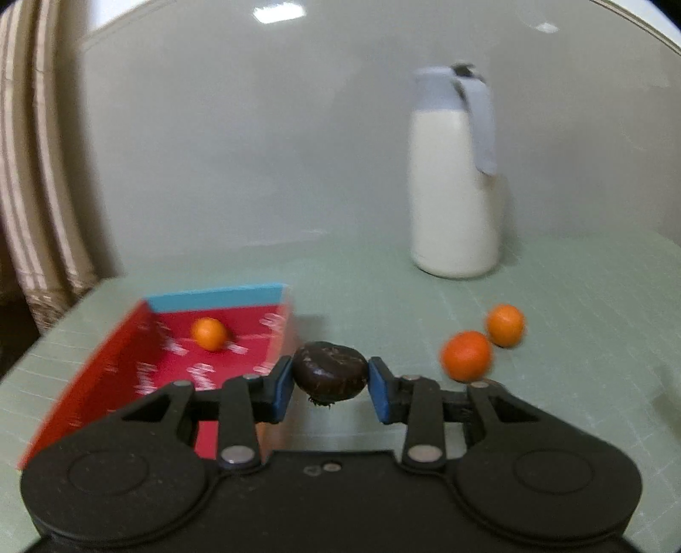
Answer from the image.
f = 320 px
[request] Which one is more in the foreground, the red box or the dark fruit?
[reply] the dark fruit
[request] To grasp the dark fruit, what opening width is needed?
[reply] 3.1 centimetres
